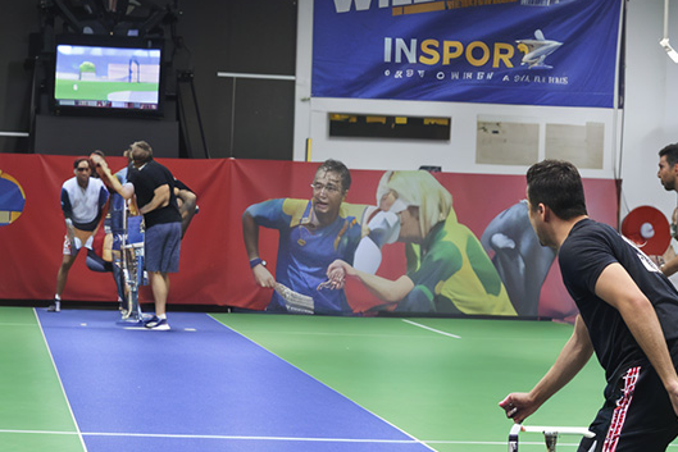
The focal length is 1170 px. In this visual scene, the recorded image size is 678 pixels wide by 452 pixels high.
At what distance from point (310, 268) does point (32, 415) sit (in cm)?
878

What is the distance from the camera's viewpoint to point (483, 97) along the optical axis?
18.6 metres

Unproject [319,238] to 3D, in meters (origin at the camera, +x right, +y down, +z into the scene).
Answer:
(-0.27, 0.18, 16.31)

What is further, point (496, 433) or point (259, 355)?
point (259, 355)

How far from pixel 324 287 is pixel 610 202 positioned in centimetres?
451

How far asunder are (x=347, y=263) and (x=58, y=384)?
774 centimetres

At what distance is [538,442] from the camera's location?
25.2ft

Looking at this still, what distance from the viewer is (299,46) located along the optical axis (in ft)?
59.5

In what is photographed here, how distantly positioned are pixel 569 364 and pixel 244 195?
1218 centimetres

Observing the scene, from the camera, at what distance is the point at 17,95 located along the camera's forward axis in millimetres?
17343

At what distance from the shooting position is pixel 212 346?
11.9 meters

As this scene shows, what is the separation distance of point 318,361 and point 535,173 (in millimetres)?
7280

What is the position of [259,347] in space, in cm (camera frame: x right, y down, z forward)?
(-82, 126, 1209)

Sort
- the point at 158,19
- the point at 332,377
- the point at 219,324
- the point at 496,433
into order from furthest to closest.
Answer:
the point at 158,19
the point at 219,324
the point at 332,377
the point at 496,433

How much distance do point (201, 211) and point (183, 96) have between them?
2541 mm

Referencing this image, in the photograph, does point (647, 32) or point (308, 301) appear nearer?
point (308, 301)

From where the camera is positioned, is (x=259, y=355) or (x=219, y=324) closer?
(x=259, y=355)

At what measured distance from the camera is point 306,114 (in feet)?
59.6

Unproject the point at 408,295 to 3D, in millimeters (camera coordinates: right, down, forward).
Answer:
(961, 966, 16436)

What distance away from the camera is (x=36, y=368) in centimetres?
980

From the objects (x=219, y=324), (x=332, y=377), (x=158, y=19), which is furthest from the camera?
(x=158, y=19)

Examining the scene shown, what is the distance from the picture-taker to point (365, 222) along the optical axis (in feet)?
53.4

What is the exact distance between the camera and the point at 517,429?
10.8 feet
